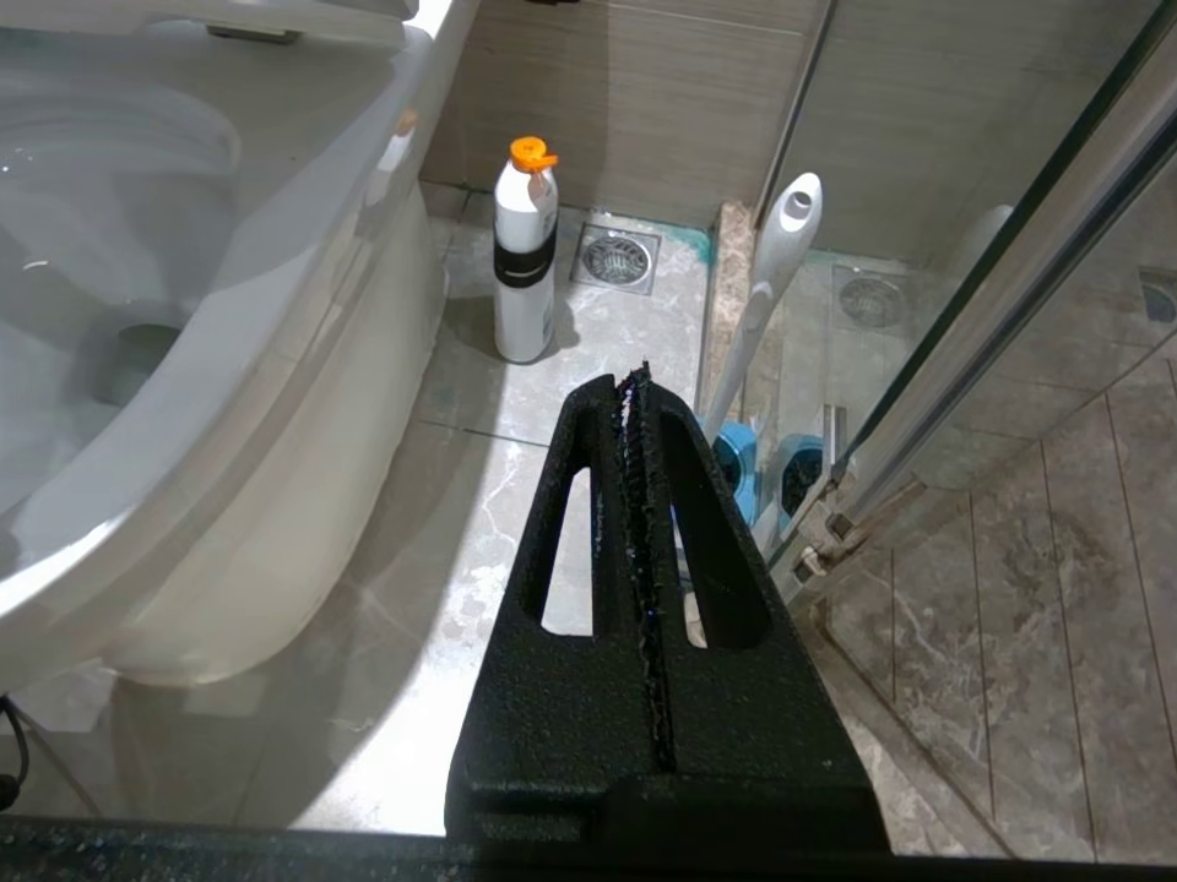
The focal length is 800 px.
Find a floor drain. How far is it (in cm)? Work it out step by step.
Position in the image: (614, 259)
Edge pixels: (577, 251), (654, 266)
Apparent size = √((654 - 577)² + (266 - 251)²) = 78 px
Actual size ≈ 9.8 cm
Distance from the camera = focal length · actual size / apparent size = 800 · 9.8 / 78 = 100.5 cm
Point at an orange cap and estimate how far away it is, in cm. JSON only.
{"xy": [529, 154], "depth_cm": 68.0}
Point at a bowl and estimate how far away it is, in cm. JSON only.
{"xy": [0, 308], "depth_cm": 58.0}
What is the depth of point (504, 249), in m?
0.76
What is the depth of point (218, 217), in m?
0.56
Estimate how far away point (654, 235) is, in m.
1.02
